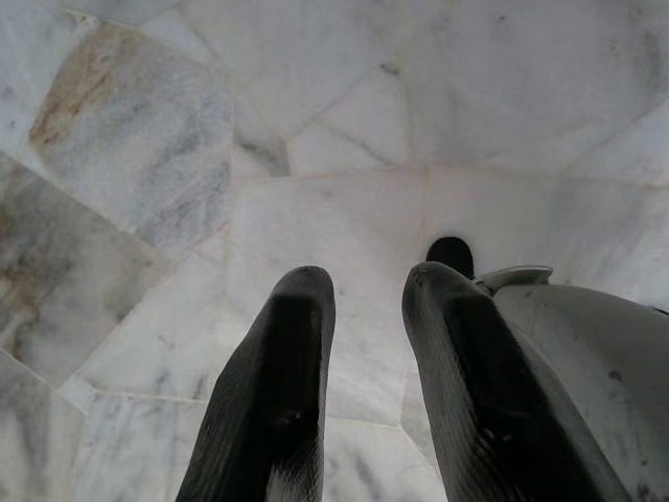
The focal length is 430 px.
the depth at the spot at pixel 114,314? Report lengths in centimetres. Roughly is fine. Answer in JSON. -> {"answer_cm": 76}
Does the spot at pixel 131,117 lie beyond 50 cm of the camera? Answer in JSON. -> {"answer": true}
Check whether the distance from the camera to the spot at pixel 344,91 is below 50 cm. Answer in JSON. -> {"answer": false}
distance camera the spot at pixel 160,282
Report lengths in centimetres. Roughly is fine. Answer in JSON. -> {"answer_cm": 74}
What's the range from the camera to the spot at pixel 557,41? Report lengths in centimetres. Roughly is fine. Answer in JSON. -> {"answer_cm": 62}
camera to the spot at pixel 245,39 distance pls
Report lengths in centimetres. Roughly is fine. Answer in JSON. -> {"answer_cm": 71}
